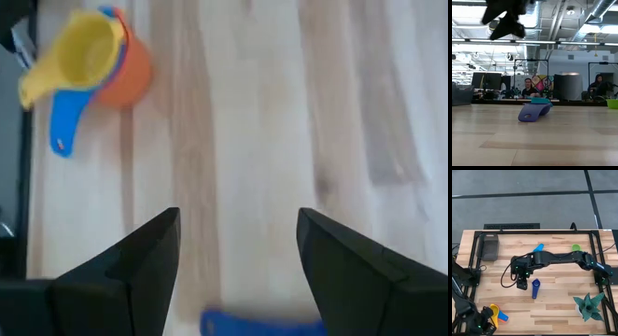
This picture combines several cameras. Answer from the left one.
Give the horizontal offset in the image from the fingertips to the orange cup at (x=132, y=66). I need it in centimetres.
left by 8.8 centimetres

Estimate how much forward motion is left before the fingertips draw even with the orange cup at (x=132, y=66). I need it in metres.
roughly 0.207 metres

